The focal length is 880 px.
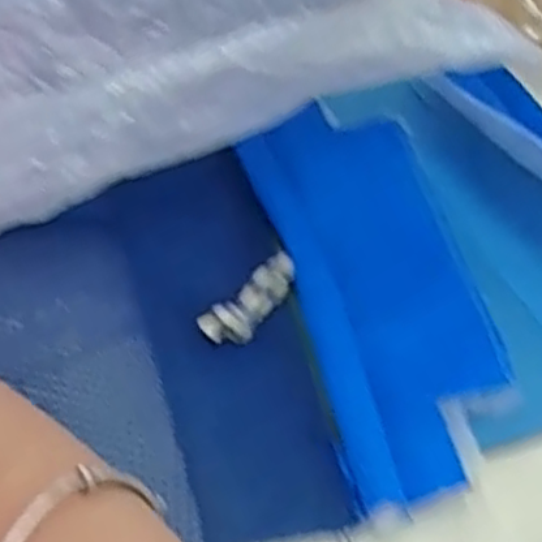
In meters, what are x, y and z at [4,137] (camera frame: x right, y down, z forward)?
(-0.106, -0.053, 0.346)

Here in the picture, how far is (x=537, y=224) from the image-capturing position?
0.424 metres

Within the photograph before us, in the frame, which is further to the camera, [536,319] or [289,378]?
[536,319]

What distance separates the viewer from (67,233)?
350mm

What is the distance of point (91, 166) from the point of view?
1.127 feet

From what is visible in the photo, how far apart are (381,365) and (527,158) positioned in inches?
4.62

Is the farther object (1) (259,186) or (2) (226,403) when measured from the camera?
(1) (259,186)

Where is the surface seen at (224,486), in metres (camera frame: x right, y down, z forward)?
(-0.017, 0.078, 0.318)

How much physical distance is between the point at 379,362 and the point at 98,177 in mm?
135

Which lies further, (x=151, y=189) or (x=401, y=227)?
(x=401, y=227)

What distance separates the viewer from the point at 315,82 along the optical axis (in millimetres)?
379

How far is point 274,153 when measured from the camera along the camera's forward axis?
393 mm

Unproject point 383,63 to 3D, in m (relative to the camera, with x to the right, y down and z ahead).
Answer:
(0.050, -0.092, 0.391)

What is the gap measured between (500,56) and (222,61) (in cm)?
15.9

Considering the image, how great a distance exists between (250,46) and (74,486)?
19.5 cm

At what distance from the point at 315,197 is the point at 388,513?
143 mm

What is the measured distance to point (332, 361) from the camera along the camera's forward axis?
355 millimetres

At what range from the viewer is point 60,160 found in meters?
0.339

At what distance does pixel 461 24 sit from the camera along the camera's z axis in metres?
0.424

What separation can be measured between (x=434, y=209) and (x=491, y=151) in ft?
0.214

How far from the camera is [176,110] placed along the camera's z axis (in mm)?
352
